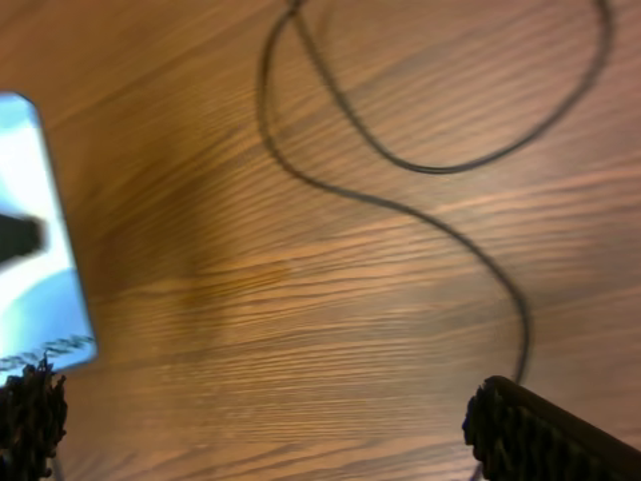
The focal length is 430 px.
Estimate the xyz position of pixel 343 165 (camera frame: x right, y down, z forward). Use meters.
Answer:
(0.018, -0.061, 0.354)

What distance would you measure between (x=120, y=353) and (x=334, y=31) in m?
0.372

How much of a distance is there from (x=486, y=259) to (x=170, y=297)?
0.283 metres

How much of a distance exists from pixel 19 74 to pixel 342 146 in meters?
0.439

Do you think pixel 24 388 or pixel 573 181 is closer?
pixel 24 388

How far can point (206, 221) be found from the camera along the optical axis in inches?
15.73

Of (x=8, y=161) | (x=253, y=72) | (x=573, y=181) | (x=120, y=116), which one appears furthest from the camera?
(x=120, y=116)

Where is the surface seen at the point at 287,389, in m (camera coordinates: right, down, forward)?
(-0.028, 0.127, 0.368)

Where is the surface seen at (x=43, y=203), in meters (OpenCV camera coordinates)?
(-0.150, -0.020, 0.219)

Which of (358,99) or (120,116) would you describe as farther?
(120,116)

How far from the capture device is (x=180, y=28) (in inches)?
16.28

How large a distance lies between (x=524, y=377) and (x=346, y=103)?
239 millimetres

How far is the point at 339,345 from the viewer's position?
1.158 feet

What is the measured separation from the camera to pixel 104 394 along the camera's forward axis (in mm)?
441

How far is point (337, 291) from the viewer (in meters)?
0.354

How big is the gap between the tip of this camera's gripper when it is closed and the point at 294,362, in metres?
0.281

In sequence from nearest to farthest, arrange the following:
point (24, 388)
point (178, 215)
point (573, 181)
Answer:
point (24, 388)
point (573, 181)
point (178, 215)

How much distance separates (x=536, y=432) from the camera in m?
0.079

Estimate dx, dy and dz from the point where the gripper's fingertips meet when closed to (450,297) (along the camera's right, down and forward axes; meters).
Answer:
(0.103, 0.007, 0.230)

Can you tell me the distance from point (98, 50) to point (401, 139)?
0.353m

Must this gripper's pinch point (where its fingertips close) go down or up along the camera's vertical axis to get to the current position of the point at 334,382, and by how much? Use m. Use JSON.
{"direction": "down", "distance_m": 0.081}

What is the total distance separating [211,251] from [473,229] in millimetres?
224

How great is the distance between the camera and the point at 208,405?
1.296ft

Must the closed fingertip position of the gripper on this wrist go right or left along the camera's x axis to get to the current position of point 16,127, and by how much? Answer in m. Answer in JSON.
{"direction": "left", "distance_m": 0.148}

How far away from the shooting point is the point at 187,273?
0.406m

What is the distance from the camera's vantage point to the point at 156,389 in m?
0.416

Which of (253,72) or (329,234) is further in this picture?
(253,72)
